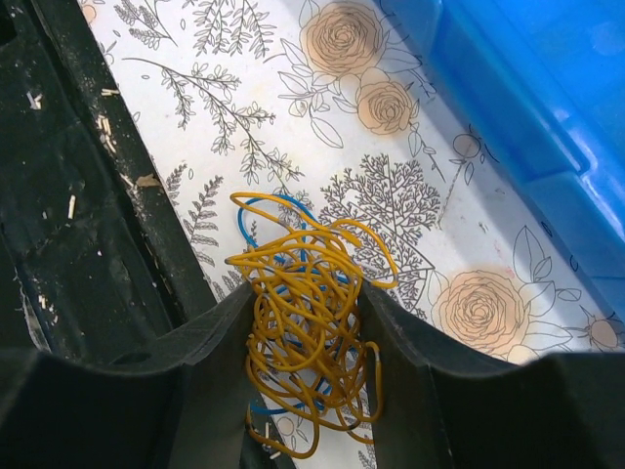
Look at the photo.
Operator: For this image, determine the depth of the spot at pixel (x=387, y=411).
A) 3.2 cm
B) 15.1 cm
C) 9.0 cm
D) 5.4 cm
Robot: C)
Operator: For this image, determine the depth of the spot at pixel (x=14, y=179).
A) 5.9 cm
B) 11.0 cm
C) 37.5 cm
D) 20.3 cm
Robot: D)
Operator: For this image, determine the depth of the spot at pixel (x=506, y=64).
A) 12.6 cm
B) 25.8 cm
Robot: A)
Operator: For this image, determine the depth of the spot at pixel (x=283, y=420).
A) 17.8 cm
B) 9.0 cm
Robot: A)
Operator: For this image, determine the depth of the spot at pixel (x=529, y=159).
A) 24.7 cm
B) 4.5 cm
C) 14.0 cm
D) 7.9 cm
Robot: C)
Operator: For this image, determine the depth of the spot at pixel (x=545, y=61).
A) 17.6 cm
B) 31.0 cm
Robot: A)
